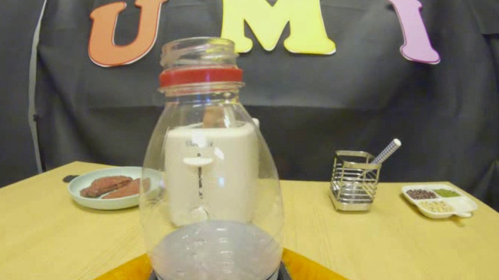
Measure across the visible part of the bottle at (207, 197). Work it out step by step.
Physical size ≈ 5.6 cm
Edge pixels: (140, 197), (281, 197)
Size in pixels = 281 − 140 = 141 px
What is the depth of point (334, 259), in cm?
24.4
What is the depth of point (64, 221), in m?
0.333
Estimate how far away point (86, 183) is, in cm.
48.5
